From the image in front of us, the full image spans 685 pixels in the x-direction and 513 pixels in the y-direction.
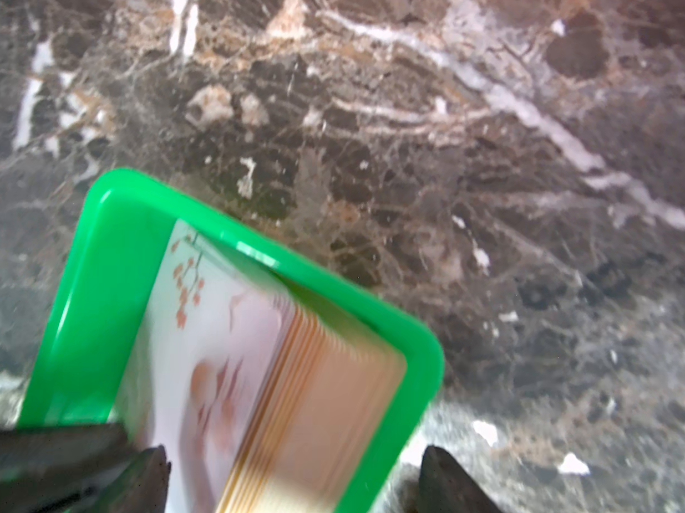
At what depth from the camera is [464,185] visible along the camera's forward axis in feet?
0.406

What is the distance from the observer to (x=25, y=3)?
0.120m

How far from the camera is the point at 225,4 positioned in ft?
0.390

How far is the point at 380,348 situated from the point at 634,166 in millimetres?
92

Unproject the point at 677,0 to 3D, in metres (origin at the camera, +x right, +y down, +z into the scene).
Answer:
(0.090, -0.066, 0.116)

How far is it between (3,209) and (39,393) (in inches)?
3.04

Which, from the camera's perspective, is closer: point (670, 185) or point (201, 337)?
point (201, 337)

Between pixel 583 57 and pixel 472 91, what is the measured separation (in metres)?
0.030

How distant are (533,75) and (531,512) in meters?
0.132

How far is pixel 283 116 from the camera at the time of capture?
123 millimetres

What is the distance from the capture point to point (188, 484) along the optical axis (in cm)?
9.5

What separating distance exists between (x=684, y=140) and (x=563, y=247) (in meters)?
0.041

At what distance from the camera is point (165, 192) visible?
88 mm

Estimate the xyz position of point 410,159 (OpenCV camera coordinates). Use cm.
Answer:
(2.1, -2.9, 12.3)

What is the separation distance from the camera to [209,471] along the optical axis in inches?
3.57

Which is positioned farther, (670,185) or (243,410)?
(670,185)

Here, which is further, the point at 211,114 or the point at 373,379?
the point at 211,114

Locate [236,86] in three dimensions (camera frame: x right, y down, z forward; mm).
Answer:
(-36, -53, 122)

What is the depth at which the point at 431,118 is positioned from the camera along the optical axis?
12.2 centimetres

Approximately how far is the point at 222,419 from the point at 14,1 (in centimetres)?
15.7

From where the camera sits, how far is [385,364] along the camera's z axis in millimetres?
92
